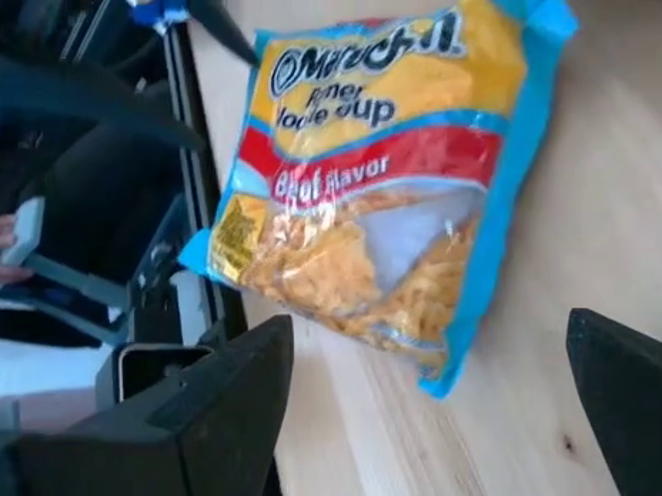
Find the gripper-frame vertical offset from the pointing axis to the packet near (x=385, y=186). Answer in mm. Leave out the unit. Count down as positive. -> -28
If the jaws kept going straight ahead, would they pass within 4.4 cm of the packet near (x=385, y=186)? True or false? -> true
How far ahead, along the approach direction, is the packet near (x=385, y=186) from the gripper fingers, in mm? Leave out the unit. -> 38
